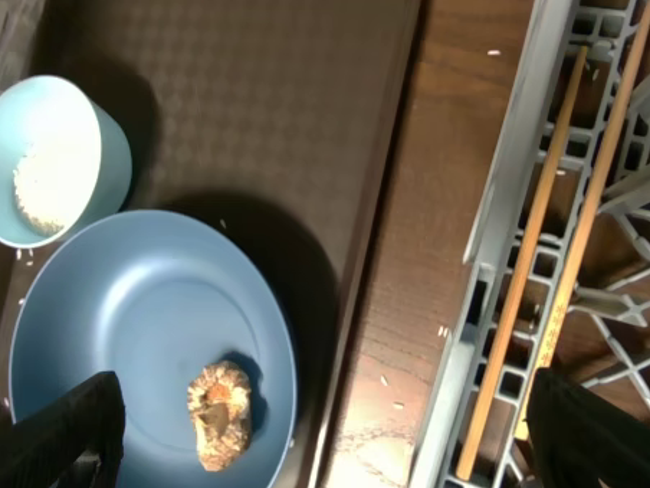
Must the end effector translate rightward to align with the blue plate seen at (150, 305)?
No

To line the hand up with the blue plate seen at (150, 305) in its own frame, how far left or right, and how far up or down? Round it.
13 centimetres left, 11 centimetres down

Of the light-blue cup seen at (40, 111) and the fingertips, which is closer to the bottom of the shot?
The fingertips

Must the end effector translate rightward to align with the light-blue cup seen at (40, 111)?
No

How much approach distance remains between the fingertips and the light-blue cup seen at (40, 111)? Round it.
~28 centimetres

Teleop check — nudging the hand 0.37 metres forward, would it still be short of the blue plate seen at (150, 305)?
No

